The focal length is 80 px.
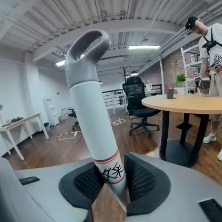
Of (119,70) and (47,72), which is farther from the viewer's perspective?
(119,70)

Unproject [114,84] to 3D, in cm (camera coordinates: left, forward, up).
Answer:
(-28.7, 638.0, 211.1)

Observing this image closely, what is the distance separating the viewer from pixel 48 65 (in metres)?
3.417

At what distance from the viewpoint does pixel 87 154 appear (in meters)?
1.366

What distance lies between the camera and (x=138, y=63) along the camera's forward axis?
563.4 centimetres

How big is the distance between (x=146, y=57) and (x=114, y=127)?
17.965ft

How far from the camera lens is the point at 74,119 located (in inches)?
159.59

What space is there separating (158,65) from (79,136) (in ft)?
19.297

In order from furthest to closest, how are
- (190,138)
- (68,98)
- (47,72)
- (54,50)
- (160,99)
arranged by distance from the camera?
1. (68,98)
2. (47,72)
3. (54,50)
4. (190,138)
5. (160,99)

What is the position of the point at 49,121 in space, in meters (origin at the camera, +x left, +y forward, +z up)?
(3.015, 3.455, -0.479)

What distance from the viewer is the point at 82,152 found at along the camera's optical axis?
1432 millimetres

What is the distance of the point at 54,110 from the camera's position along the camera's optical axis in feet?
11.864

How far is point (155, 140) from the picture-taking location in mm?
1369

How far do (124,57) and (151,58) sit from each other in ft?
6.597

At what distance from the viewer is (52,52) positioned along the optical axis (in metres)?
2.867

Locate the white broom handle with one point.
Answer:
[89, 109]

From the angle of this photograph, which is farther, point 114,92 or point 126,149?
point 114,92

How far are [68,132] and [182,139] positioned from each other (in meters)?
3.019
